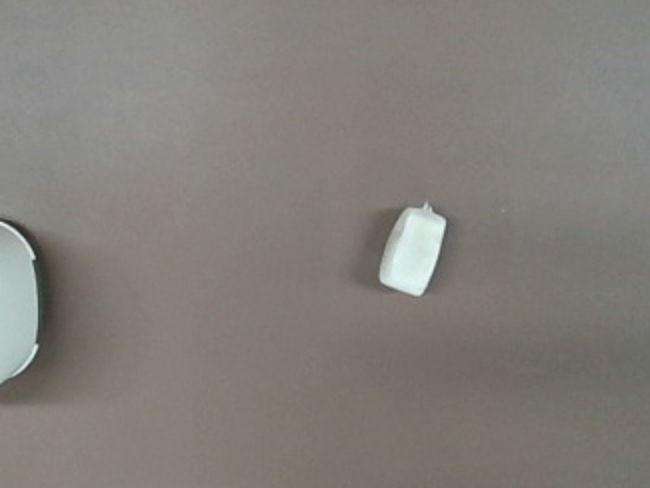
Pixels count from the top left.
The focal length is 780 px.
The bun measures 3.9 centimetres across.
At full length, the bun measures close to 6.8 centimetres.
